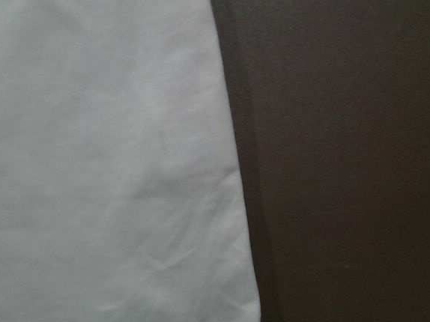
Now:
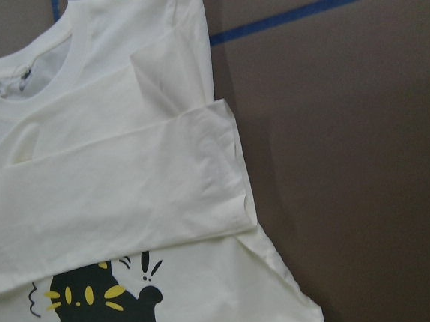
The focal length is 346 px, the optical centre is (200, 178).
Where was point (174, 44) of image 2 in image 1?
out of view
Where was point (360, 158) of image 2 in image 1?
out of view
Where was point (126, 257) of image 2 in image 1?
out of view
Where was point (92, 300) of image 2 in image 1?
out of view
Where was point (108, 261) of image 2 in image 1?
out of view
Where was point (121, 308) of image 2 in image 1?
out of view
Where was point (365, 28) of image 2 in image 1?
out of view
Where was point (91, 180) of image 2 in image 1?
out of view
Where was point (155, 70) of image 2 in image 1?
out of view
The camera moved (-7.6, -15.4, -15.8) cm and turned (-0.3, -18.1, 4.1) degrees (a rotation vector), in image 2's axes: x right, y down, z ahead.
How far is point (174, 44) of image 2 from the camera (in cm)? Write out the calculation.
Match in image 1: out of view, so can't triangulate
Depth by eye: about 34.4 cm
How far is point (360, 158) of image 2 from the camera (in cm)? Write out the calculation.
Match in image 1: out of view, so can't triangulate
Depth by eye: about 29.3 cm
